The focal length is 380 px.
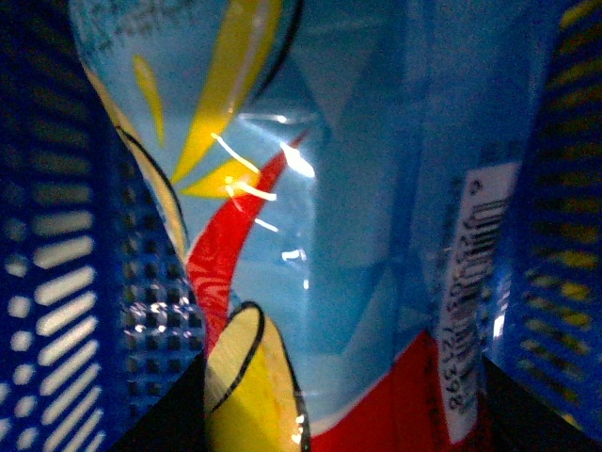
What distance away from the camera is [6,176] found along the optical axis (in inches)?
6.25

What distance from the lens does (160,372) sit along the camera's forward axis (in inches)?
9.31

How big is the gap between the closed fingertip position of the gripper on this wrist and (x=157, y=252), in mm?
163

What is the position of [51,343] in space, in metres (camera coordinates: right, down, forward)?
(-0.122, 0.055, 0.181)

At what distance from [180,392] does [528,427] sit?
0.061 m

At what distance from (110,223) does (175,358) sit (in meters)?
0.093

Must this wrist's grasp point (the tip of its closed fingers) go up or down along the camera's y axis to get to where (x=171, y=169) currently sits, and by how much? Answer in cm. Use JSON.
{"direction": "up", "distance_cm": 3.4}

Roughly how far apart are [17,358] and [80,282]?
5.2 cm

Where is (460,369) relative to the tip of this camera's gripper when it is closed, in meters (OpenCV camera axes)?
(0.023, 0.004, -0.029)

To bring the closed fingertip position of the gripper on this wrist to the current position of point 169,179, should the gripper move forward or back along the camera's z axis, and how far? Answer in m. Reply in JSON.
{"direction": "back", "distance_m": 0.030}

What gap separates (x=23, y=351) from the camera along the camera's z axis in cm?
16.4

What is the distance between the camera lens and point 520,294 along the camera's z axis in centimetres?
23.6

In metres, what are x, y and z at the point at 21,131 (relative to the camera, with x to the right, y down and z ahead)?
(-0.125, -0.044, 0.166)

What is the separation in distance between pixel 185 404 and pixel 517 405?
6.0 cm

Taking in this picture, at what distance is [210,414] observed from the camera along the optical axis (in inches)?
2.57

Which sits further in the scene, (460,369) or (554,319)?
(554,319)

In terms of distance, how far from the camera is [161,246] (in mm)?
232

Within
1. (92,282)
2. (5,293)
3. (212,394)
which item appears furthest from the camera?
(92,282)

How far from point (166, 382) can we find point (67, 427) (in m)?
0.057

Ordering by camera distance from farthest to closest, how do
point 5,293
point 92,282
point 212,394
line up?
1. point 92,282
2. point 5,293
3. point 212,394

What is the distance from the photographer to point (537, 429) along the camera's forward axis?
6.2 centimetres

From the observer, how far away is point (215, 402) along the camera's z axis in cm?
6.7

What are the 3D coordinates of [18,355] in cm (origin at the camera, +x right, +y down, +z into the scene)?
(-12.3, 5.4, 16.1)

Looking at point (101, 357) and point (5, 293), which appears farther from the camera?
point (101, 357)

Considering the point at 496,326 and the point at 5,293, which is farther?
the point at 496,326

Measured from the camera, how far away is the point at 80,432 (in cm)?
20.4

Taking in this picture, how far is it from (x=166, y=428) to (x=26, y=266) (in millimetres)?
148
